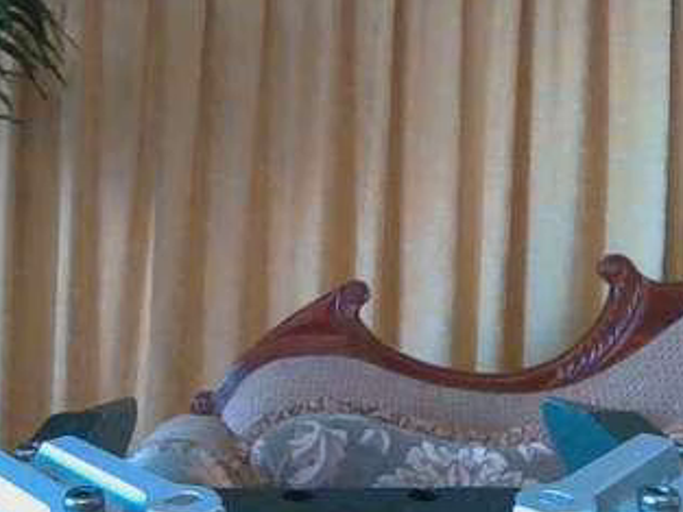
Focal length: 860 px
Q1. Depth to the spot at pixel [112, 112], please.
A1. approximately 2.42 m

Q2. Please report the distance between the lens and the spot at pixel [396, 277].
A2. approximately 2.42 m

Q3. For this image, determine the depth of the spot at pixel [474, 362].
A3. approximately 2.39 m

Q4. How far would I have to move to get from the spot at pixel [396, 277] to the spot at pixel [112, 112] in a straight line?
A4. approximately 0.93 m

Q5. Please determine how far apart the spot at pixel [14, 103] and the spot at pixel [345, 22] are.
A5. approximately 0.98 m

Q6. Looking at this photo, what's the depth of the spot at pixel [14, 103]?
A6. approximately 2.41 m

